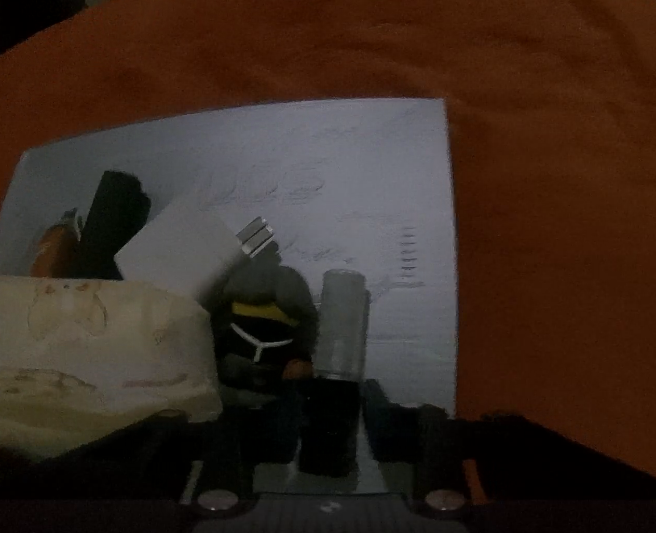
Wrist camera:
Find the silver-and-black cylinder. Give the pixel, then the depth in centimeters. (342, 327), 15.1 centimeters
